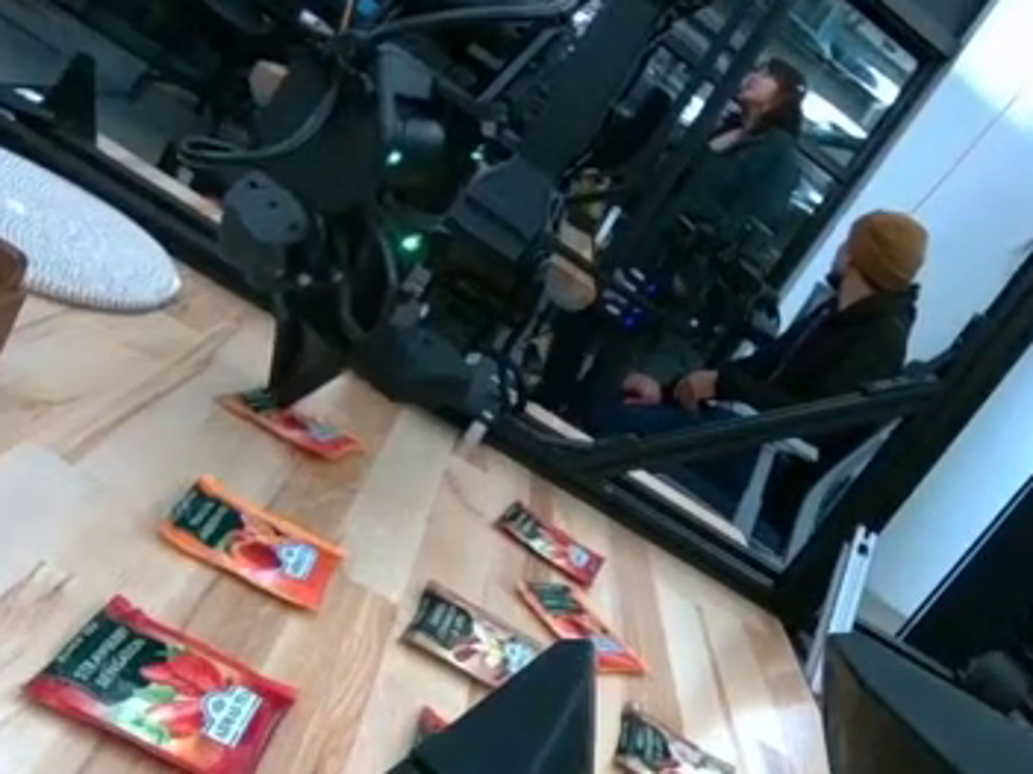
grip width for the red sachet at x=136, y=675: 74 millimeters
viewer distance to the red sachet at x=136, y=675: 328 millimeters
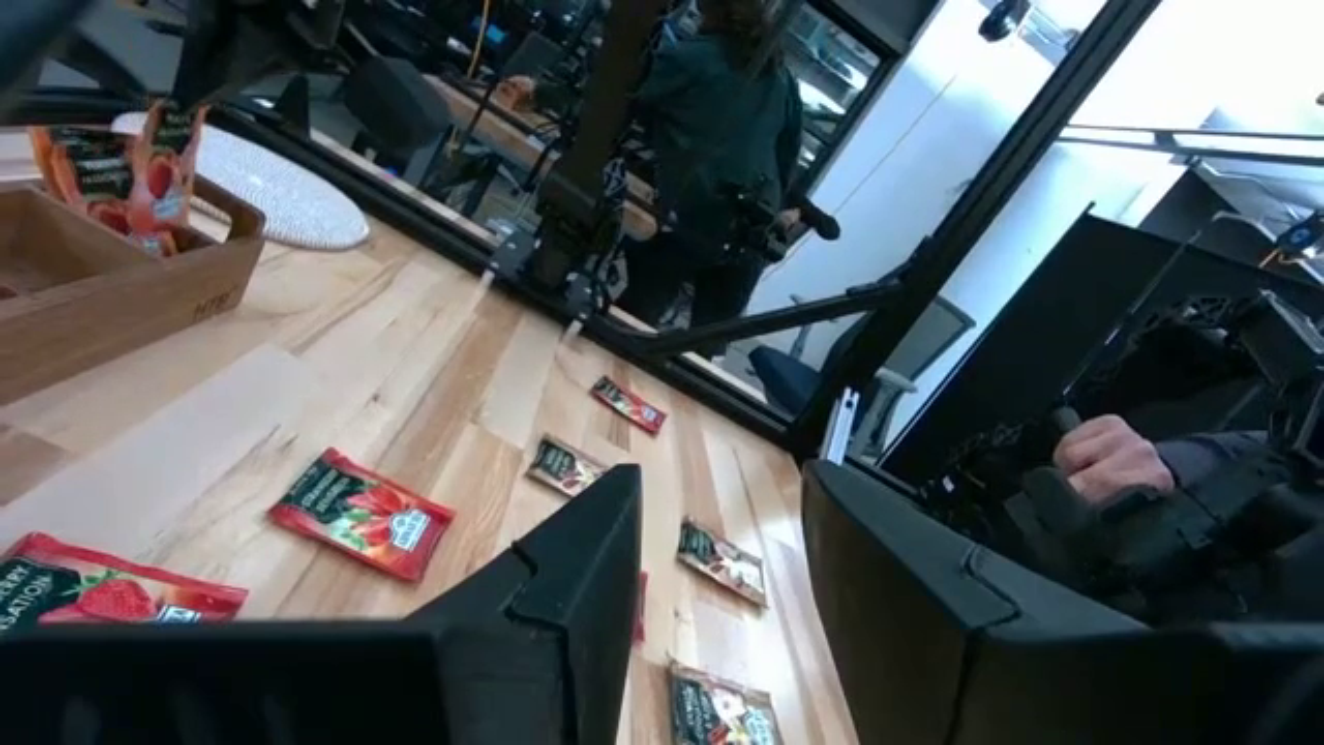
viewer distance to the red sachet at x=342, y=505: 329 millimeters
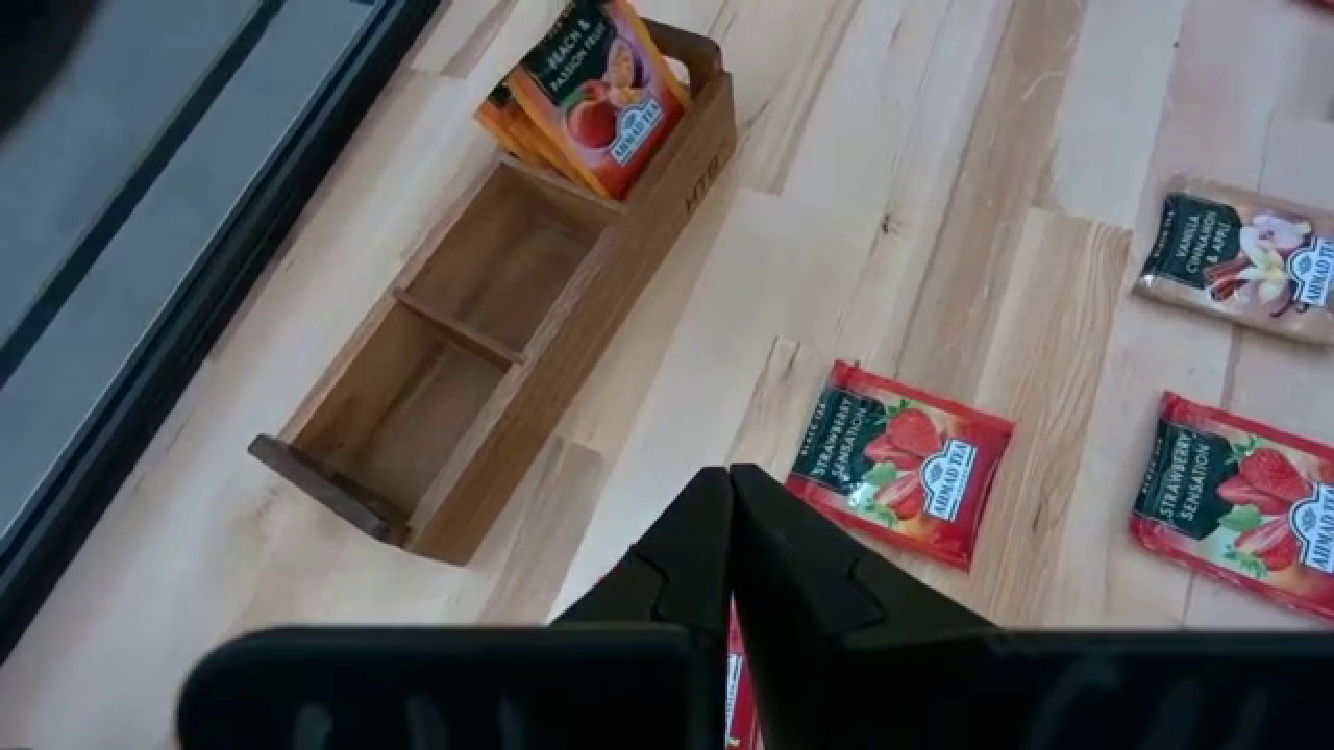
viewer distance to the red strawberry sachet at x=901, y=448: 274 millimeters
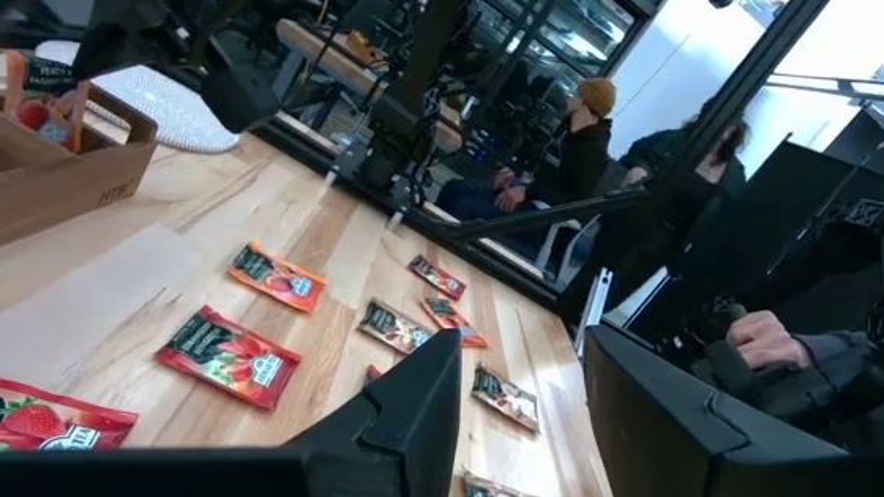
viewer distance to the red sachet at x=215, y=351: 325 millimeters
